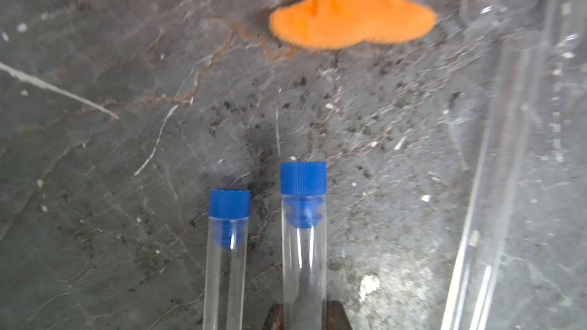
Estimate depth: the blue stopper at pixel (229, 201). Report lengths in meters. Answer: About 0.104 m from the camera.
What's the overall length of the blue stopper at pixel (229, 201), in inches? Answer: Roughly 0.6 in.
